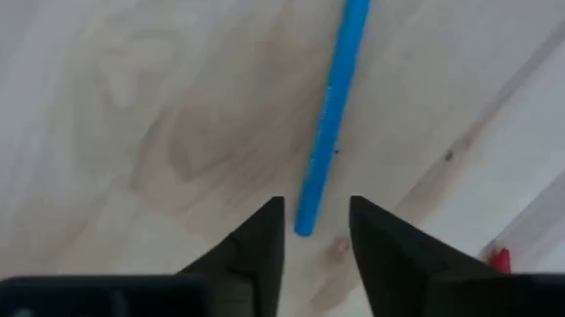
### the depth at the surface at <260, 52> (inches)?
4.1 inches

### the depth at the surface at <288, 111> (inches)?
4.3 inches

### the depth at the surface at <481, 195> (inches)?
4.9 inches

### the depth at the surface at <390, 131> (inches)?
4.5 inches

### the depth at the surface at <71, 265> (inches)?
4.9 inches

